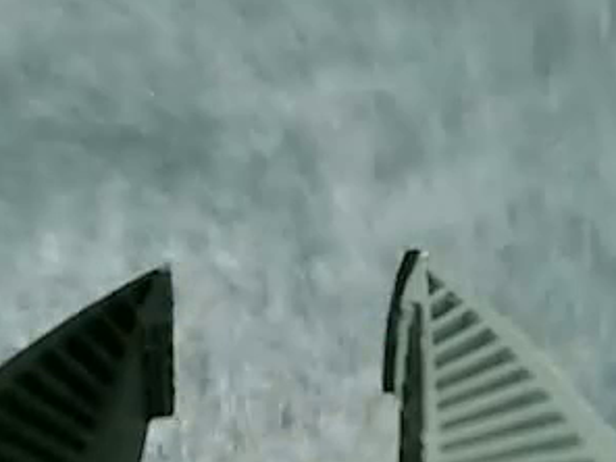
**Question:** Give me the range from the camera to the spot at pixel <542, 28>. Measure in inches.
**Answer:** 5.9 inches

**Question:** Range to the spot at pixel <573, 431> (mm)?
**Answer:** 97 millimetres

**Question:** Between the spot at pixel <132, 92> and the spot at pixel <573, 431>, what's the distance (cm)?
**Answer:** 8.9 centimetres

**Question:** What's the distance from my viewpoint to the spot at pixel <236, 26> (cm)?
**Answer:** 14.9 centimetres

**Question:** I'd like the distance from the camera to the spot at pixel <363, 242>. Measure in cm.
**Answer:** 16.2 centimetres

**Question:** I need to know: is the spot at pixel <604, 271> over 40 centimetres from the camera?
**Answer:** no

